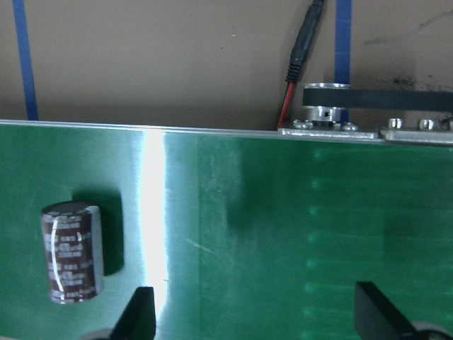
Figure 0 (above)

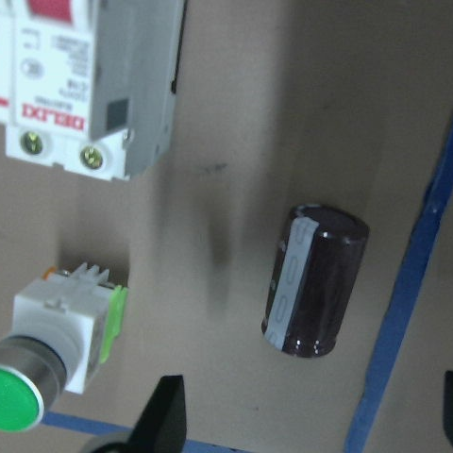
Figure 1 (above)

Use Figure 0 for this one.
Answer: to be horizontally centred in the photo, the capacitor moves right.
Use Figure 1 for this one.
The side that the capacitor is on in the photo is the right.
